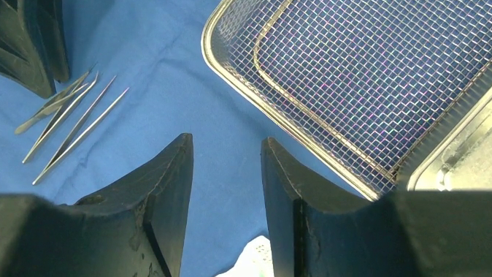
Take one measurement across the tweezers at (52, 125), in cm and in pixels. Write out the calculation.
True span ≈ 10.9 cm
Edges: (26, 155), (98, 74)
Span in pixels = √((98 - 26)² + (155 - 74)²) = 108 px
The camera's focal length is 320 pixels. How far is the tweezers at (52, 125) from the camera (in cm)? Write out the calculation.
Distance from the camera = focal length · true span / span in pixels = 320 · 10.9 / 108 = 32.3 cm
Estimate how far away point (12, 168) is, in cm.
31.0
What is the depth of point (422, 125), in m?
0.250
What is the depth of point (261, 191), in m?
0.272
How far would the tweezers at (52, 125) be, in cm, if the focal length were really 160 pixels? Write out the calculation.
Distance from the camera = focal length · true span / span in pixels = 160 · 10.9 / 108 = 16.1 cm
